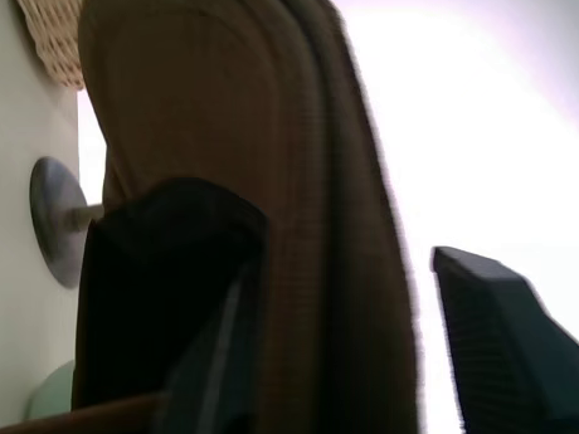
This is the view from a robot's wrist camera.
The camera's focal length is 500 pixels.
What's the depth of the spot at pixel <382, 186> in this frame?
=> 71 millimeters
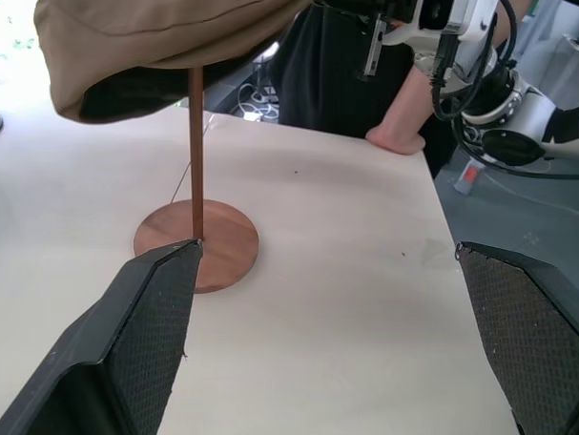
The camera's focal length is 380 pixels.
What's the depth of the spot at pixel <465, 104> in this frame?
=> 356 millimeters
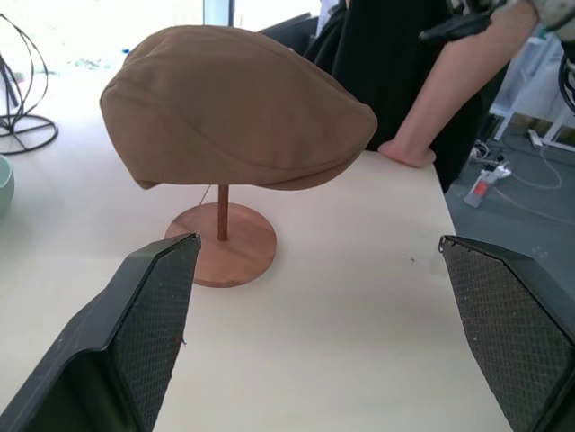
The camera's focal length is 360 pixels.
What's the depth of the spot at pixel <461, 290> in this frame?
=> 94 millimeters
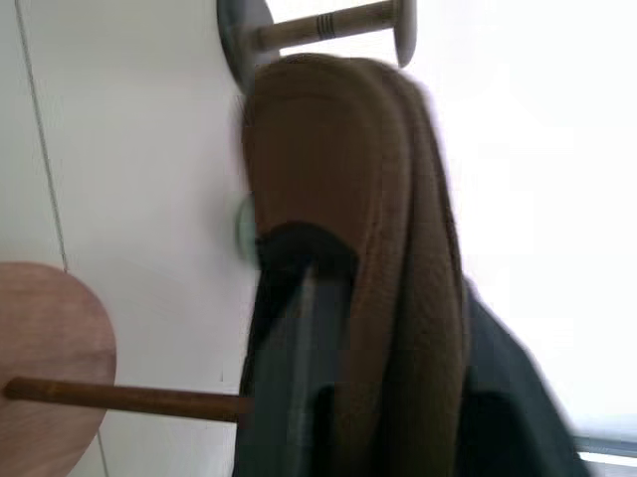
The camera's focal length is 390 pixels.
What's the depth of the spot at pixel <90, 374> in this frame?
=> 264 millimeters
